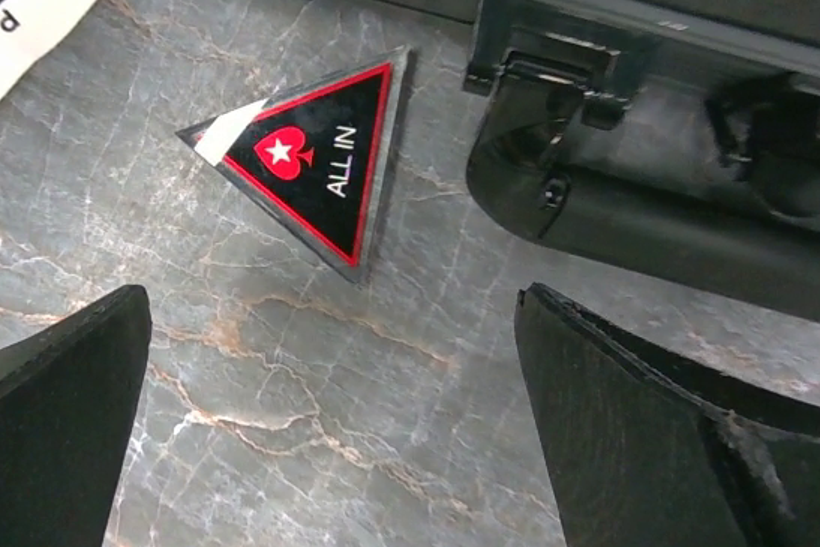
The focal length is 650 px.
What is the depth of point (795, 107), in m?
0.131
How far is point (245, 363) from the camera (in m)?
0.197
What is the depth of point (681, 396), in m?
0.083
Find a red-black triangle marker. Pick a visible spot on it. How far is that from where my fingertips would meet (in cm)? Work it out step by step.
Where the fingertips would meet: at (331, 297), depth ~ 15.0 cm
Red-black triangle marker: at (300, 147), depth ~ 18.8 cm
Ahead = object depth - fingertip depth = 18.8 - 15.0 = 3.8 cm
Right of the fingertips ~ -0.9 cm
Down from the fingertips ~ -3.9 cm
Straight-line distance = sqrt(ahead**2 + right**2 + down**2) = sqrt(3.8**2 + (-0.9)**2 + (-3.9)**2) = 5.5 cm
